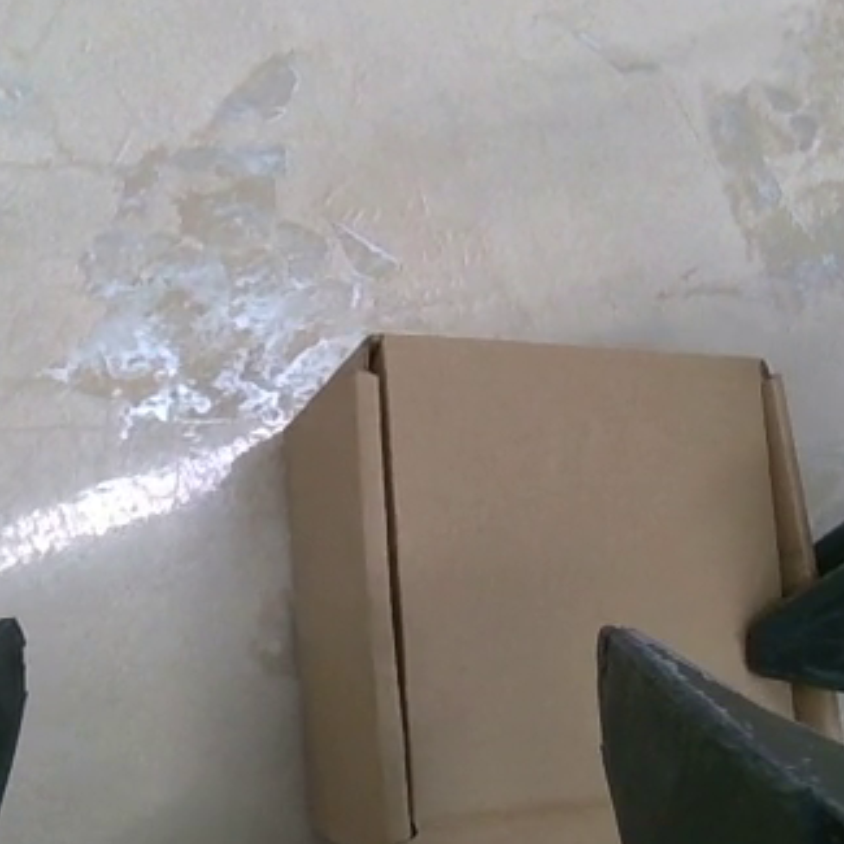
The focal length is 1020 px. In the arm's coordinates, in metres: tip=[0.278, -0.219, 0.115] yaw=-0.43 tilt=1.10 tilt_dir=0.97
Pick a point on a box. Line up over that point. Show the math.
Box: pixel (497, 499)
Where the gripper would land: (183, 677)
Offset right in the image: about 0.054 m
Offset up in the image: about 0.035 m
Image right, in the arm's axes = (cos(yaw), sin(yaw)) = (cos(-0.43), sin(-0.43)) = (0.909, -0.417)
Image up, in the arm's axes = (-sin(yaw), cos(yaw)) = (0.417, 0.909)
Move = offset right * image right + offset up * image up = 0.054 * (0.909, -0.417) + 0.035 * (0.417, 0.909) = (0.064, 0.009) m
Goal = tip + move = (0.278, -0.219) + (0.064, 0.009) = (0.342, -0.210) m
Length of the move = sqrt(0.064^2 + 0.009^2) = 0.065 m
Lined up to begin with (within 0.02 m)? 0.065 >= 0.02, so no
